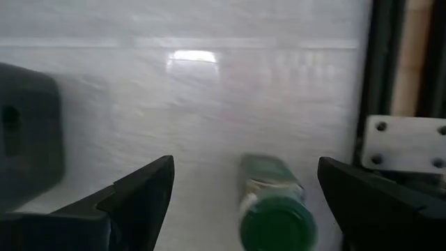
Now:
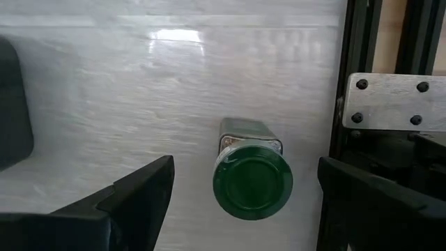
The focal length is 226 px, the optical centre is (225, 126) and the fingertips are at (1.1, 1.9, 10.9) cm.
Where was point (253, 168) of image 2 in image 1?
[278, 217]
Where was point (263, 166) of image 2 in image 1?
[287, 216]
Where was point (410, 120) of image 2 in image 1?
[432, 163]
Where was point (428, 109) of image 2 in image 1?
out of view
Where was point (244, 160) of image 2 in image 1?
[270, 209]
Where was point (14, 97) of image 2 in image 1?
[50, 125]
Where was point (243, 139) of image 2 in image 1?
[268, 187]
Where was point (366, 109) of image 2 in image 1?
[386, 151]
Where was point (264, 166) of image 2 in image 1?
[288, 215]
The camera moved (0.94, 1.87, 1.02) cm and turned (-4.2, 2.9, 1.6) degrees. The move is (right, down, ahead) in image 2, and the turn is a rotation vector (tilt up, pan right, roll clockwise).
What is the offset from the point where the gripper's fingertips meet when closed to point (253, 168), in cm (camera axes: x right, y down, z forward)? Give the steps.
Match in image 1: (278, 217)
Lens distortion: small
Without the rotation = (278, 217) rotated by (4.2, -2.9, -1.6) degrees = (267, 196)
Shift in y = 196 − 168 = 28 px
Pixels from centre = 196 − 126 = 70 px
Depth = (focal length × move down − pixels from centre × move ahead) ÷ shift = (226 × 1.87 − 70 × 1.02) ÷ 28 = (422.62 − 71.4) ÷ 28 = 351.22 ÷ 28 = 12.5 cm
Right of the camera = (x − centre x) × depth ÷ focal length = (253 − 225) × 12.5 ÷ 226 = 1.5 cm
Down from the camera = (y − centre y) × depth ÷ focal length = (168 − 126) × 12.5 ÷ 226 = 2.3 cm
Offset = (right, down, depth) − fingertips = (1.5, 2.3, 12.5) − (1.1, 1.9, 10.9) = (0.4, 0.4, 1.6) cm
Between the fingers? maybe
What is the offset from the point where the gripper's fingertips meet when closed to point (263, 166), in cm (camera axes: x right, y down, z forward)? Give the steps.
Match in image 1: (287, 216)
Lens distortion: small
Without the rotation = (287, 216) rotated by (4.2, -2.9, -1.6) degrees = (276, 195)
Shift in y = 195 − 166 = 29 px
Pixels from centre = 195 − 126 = 69 px
Depth = (focal length × move down − pixels from centre × move ahead) ÷ shift = (226 × 1.87 − 69 × 1.02) ÷ 29 = (422.62 − 70.38) ÷ 29 = 352.24 ÷ 29 = 12.1 cm
Right of the camera = (x − centre x) × depth ÷ focal length = (263 − 225) × 12.1 ÷ 226 = 2.0 cm
Down from the camera = (y − centre y) × depth ÷ focal length = (166 − 126) × 12.1 ÷ 226 = 2.1 cm
Offset = (right, down, depth) − fingertips = (2.0, 2.1, 12.1) − (1.1, 1.9, 10.9) = (0.9, 0.2, 1.2) cm
Between the fingers? maybe
